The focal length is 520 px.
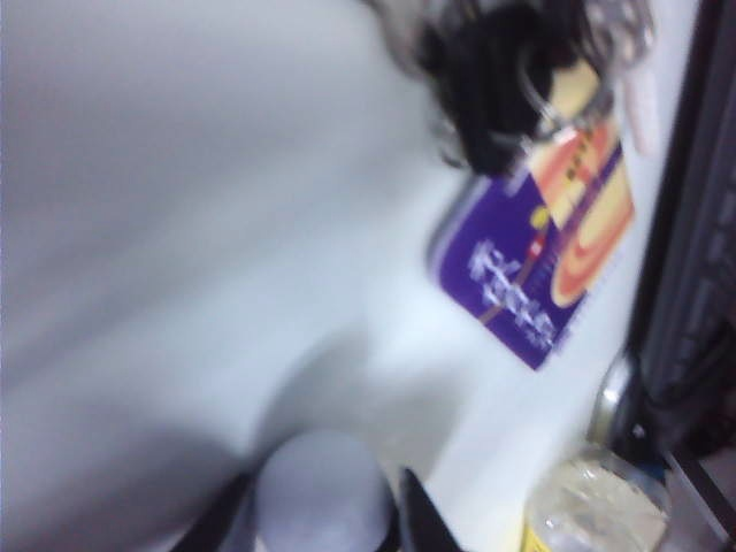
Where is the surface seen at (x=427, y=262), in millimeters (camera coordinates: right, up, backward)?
(11, 3, -117)

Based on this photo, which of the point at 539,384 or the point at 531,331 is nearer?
the point at 531,331

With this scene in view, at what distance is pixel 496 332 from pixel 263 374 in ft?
0.25

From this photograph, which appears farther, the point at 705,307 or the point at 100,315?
the point at 705,307

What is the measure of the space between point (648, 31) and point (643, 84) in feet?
0.20

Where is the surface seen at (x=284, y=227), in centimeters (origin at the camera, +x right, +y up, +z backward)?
(-1.5, 0.8, -8.4)

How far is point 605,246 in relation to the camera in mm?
179

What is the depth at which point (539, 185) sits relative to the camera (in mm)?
126

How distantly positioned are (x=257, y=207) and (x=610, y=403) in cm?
26.4

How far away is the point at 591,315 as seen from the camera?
0.22 m

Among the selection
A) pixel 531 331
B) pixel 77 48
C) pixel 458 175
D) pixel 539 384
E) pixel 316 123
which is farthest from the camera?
pixel 539 384

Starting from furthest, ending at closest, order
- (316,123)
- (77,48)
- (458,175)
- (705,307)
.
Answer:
(705,307), (458,175), (316,123), (77,48)

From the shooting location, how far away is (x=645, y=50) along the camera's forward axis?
84 mm

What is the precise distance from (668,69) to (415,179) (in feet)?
0.37

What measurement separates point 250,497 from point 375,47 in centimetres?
8.0

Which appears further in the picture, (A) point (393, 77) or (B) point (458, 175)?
(B) point (458, 175)

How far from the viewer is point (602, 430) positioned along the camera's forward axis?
0.29 m

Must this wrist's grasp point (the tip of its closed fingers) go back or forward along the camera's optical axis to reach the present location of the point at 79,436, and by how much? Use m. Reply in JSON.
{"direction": "back", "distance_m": 0.021}

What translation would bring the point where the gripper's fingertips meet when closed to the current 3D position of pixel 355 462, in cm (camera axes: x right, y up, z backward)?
(0.5, 0.4, -0.1)

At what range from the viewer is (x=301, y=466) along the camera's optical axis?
0.308 feet

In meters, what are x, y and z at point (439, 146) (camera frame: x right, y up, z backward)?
(0.012, 0.026, -0.103)

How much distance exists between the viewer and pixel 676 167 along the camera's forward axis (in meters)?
0.21

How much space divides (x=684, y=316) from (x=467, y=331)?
0.14m

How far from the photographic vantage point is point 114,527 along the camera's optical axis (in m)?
0.09

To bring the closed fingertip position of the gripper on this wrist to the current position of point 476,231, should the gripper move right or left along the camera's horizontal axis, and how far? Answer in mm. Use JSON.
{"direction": "right", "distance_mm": 31}

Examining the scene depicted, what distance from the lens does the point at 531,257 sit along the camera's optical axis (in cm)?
14.0

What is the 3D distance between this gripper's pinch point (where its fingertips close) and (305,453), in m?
0.007
